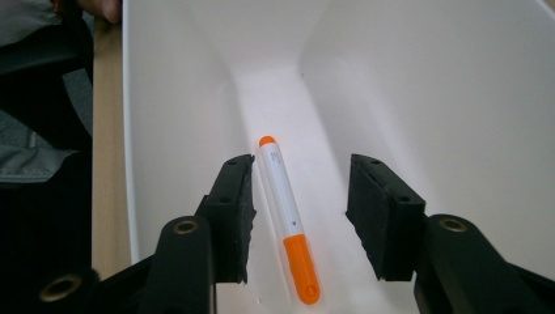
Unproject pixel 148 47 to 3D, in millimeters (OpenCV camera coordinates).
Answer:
(-67, -57, 147)

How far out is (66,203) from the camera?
12.24 inches

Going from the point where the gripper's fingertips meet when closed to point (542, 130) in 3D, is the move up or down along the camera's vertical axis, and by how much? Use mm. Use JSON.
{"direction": "up", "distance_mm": 19}

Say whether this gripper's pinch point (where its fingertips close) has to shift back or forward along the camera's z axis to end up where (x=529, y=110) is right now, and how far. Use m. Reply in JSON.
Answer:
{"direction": "forward", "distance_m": 0.024}

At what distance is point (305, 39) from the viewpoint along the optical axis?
0.273 m

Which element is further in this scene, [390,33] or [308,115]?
[308,115]

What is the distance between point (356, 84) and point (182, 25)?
0.168 m

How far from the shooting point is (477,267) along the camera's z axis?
55 millimetres

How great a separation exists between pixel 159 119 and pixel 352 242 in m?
0.168

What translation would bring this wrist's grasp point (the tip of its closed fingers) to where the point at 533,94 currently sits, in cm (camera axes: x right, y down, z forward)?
(11.1, -3.6, 2.0)

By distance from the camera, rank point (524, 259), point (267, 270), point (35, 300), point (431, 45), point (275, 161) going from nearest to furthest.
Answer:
point (35, 300), point (524, 259), point (431, 45), point (267, 270), point (275, 161)

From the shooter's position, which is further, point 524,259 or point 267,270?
point 267,270

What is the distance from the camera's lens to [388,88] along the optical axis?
257 mm

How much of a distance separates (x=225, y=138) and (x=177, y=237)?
0.199 m

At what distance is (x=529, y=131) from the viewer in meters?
0.138

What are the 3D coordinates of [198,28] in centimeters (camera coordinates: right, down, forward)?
(-6.4, -10.5, 23.0)

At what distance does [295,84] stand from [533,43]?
7.42 inches

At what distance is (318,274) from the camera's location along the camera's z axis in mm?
214

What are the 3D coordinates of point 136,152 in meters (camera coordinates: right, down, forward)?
(-0.051, -0.002, 0.103)

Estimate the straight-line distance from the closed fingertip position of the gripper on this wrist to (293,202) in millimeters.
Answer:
119

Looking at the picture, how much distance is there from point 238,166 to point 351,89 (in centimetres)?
21.9

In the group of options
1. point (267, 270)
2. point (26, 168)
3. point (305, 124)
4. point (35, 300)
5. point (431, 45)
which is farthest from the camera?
point (26, 168)

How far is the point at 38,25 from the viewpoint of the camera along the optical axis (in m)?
0.320

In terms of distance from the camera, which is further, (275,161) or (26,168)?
(26,168)

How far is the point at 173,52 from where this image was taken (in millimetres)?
196

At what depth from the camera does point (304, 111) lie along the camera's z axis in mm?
275

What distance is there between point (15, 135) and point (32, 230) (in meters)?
0.864
